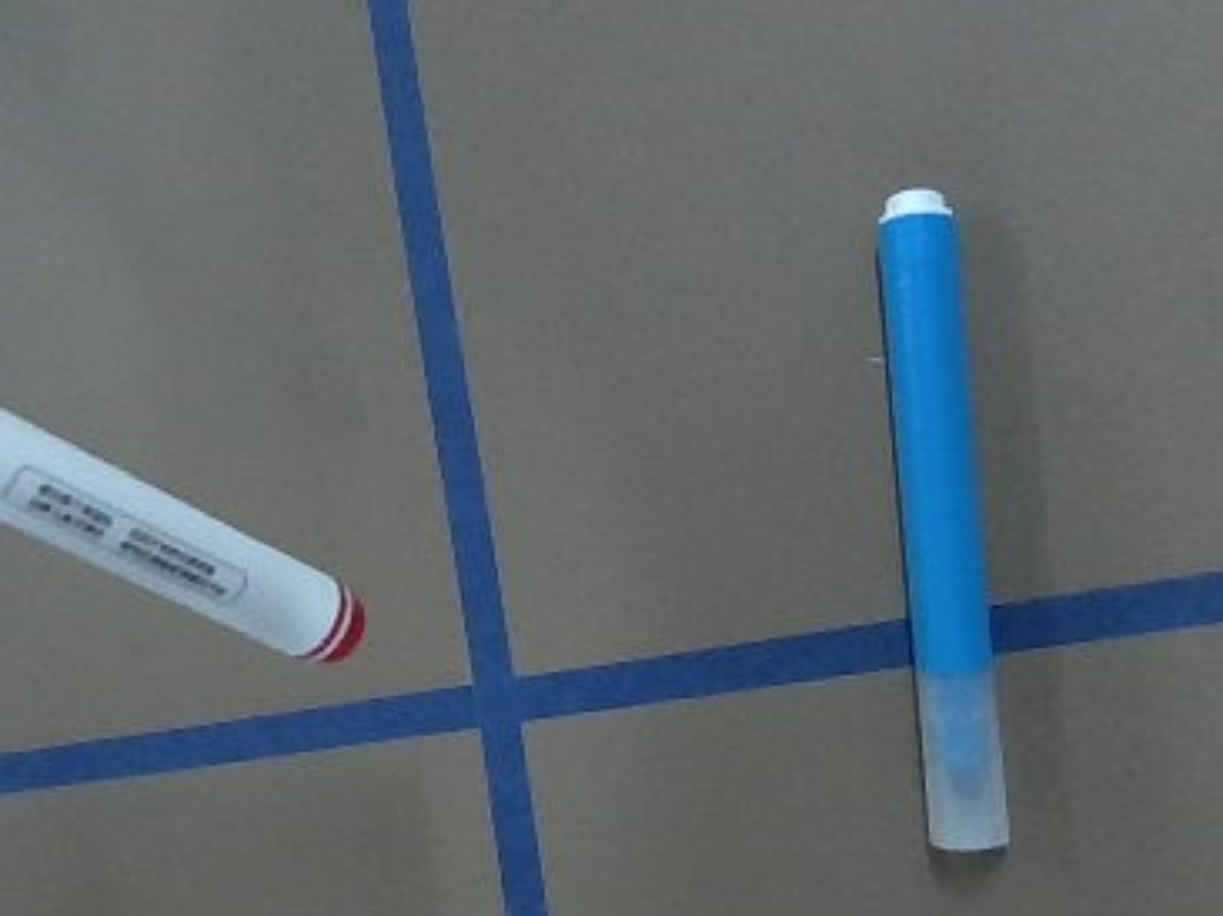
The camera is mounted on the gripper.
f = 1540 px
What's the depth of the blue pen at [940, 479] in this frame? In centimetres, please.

31.0 cm

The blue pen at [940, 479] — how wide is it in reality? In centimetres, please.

1.7 cm

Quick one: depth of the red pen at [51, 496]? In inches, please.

9.1 in

